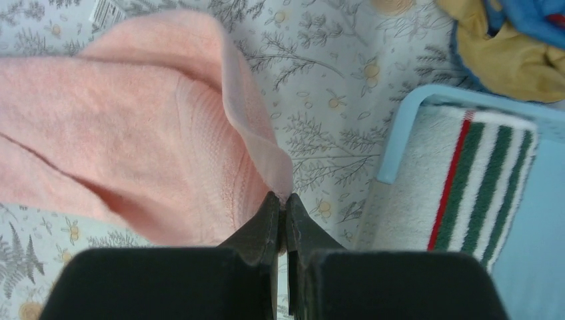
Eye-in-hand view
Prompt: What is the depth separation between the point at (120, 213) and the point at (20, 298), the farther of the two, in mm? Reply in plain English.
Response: Relative to the point at (120, 213), the point at (20, 298) is further back by 56 mm.

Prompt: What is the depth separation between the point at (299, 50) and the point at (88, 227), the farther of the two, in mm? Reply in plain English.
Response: Relative to the point at (299, 50), the point at (88, 227) is further back by 60 mm.

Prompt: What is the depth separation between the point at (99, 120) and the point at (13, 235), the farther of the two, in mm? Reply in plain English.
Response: Relative to the point at (99, 120), the point at (13, 235) is further back by 55 mm.

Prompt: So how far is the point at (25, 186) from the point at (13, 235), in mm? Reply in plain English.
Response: The 3D distance between the point at (25, 186) and the point at (13, 235) comes to 78 mm.

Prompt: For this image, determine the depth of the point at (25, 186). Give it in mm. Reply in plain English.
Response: The range from the camera to the point at (25, 186) is 302 mm.

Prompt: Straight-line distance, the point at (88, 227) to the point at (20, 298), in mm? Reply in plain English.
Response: The segment joining the point at (88, 227) and the point at (20, 298) has a length of 140 mm.

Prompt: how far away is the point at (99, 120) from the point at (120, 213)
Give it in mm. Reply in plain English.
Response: The distance from the point at (120, 213) to the point at (99, 120) is 94 mm.

